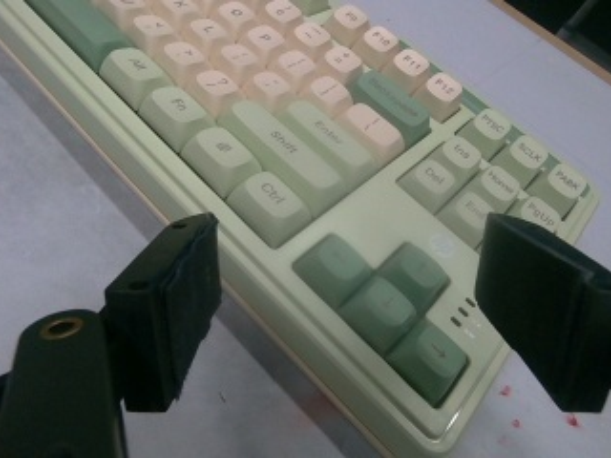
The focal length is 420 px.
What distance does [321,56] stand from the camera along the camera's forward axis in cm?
18.1

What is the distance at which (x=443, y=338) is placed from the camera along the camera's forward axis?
11.9 centimetres

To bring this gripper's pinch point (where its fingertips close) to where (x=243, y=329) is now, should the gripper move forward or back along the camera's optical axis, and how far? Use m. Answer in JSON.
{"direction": "forward", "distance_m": 0.021}

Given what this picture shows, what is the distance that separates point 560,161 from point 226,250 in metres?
0.155

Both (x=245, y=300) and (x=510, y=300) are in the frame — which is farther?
(x=245, y=300)

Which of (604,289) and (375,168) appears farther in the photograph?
(375,168)

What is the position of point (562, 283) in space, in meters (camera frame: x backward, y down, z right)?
(-0.070, 0.009, 0.044)

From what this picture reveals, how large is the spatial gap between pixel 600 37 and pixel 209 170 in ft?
5.417

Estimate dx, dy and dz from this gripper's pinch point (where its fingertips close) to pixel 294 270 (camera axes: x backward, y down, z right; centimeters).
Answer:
(-1.4, 0.6, -1.5)

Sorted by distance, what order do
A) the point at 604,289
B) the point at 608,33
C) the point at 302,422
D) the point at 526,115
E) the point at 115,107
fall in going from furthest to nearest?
1. the point at 608,33
2. the point at 526,115
3. the point at 115,107
4. the point at 302,422
5. the point at 604,289

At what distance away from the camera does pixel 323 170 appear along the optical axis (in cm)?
14.1

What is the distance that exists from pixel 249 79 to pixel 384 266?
0.297 ft

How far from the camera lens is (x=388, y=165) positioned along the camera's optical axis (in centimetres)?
15.9

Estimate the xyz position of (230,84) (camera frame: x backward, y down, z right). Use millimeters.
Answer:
(-154, -53, -28)

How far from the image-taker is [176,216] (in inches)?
5.37

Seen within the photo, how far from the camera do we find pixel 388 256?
13.6cm

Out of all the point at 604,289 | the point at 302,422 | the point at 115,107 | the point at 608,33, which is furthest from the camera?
the point at 608,33

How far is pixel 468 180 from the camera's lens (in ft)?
0.538

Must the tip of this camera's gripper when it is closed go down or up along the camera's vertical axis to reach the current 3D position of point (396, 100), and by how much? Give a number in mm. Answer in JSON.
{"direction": "up", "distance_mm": 60}

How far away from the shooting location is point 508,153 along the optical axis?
0.558ft

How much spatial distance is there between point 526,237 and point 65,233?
0.433ft

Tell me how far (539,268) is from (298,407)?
8.1 centimetres

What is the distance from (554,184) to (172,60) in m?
0.156

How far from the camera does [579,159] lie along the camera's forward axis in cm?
26.0

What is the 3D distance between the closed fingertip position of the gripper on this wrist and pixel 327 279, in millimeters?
13

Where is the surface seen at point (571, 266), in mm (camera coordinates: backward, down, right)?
(-68, 6, 45)

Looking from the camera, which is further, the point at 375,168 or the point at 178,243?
the point at 375,168
